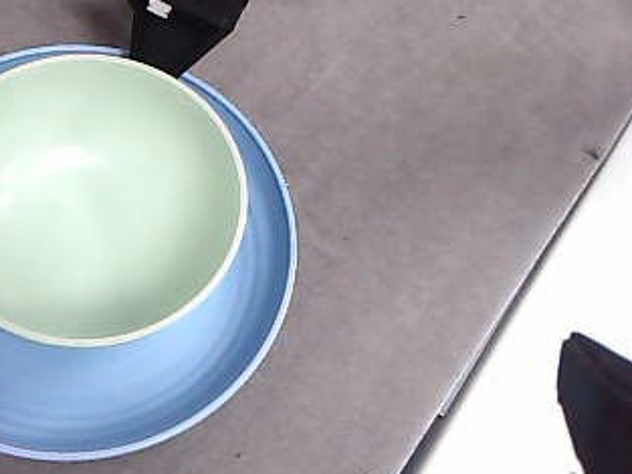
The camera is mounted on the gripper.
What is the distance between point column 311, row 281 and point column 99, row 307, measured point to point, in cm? 10.6 cm.
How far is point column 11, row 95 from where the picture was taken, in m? 0.394 m.
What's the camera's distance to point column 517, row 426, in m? 0.449 m.
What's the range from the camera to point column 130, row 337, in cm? 38.2 cm.
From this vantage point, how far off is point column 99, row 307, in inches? 15.6 in.
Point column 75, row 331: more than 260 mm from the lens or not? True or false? True.
